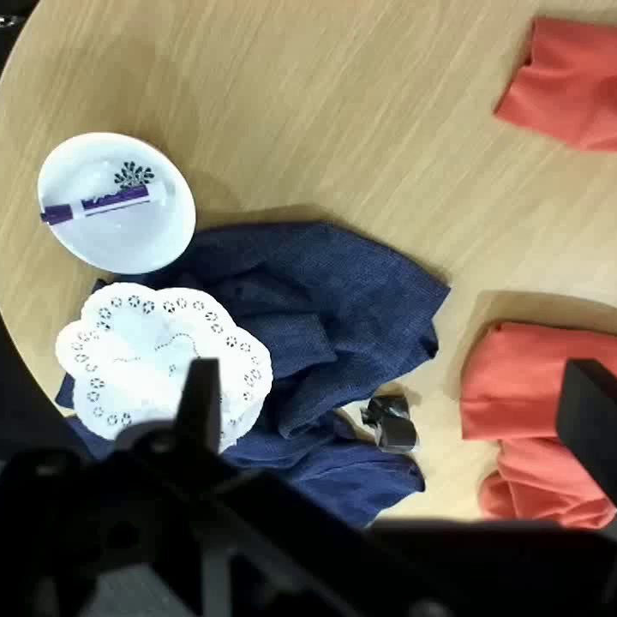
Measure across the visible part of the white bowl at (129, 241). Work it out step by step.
True span ≈ 14.9 cm
Opposite edges: (45, 161), (187, 243)
Span in the image = √((187 − 45)² + (243 − 161)²) = 164 px
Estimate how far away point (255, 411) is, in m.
0.708
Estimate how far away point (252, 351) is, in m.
0.669
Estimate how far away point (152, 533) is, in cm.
11.6
